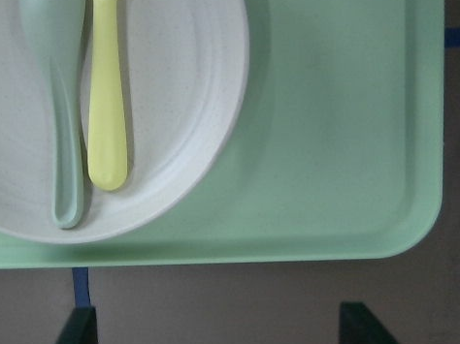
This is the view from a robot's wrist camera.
If the gripper were to line up with the fork at x=108, y=69, would it shift left or right?
Left
Tell me how much farther the gripper must advance to line up with the fork at x=108, y=69.
3.7 in
How far above or below the gripper's pointing line does the fork at x=108, y=69 sit in the in-hand camera?
Up by 3.8 in
